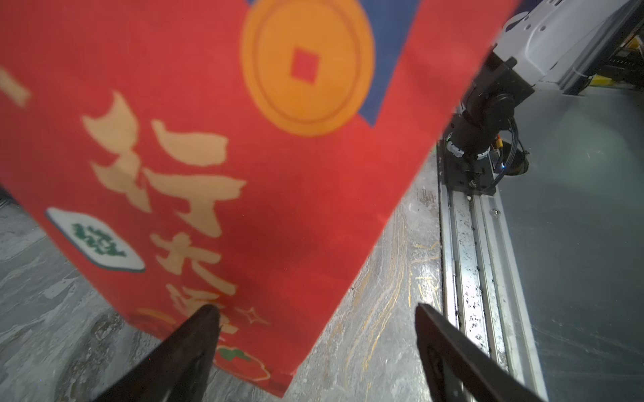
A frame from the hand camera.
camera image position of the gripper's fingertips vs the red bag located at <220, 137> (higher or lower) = lower
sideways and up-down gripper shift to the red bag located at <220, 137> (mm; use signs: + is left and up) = 25, 73
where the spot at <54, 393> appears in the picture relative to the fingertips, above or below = below
